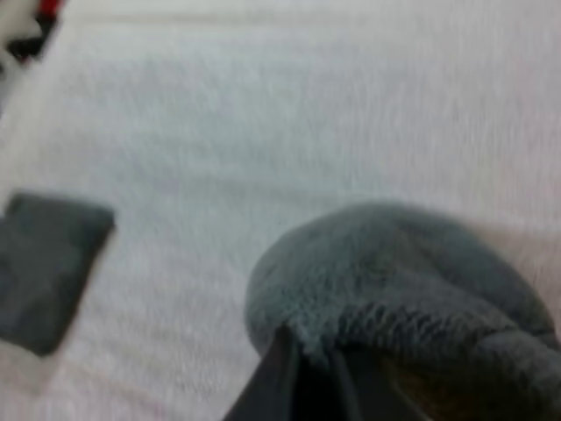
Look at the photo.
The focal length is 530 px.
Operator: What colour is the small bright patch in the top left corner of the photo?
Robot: The small bright patch is red.
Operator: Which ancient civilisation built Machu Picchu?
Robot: The Inca civilisation.
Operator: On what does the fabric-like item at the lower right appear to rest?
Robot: It appears to rest on a pale, flat surface.
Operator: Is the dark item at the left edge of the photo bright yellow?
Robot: No, it is dark grey.
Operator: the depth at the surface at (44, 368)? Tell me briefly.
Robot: Depth: 50cm.
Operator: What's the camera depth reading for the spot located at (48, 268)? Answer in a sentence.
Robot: That's 50cm.
